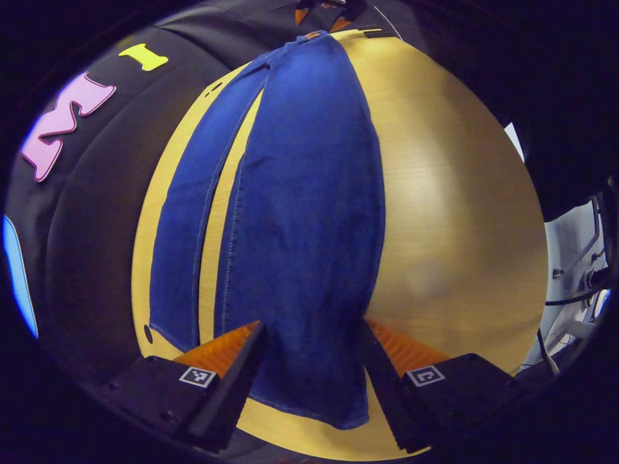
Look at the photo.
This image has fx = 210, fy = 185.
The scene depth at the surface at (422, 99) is 14.8 cm.
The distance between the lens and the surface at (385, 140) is 15.6 cm.
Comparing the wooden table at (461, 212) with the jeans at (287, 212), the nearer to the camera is the wooden table.
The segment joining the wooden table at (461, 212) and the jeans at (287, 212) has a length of 14.1 cm.
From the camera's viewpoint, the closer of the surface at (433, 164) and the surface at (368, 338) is the surface at (368, 338).
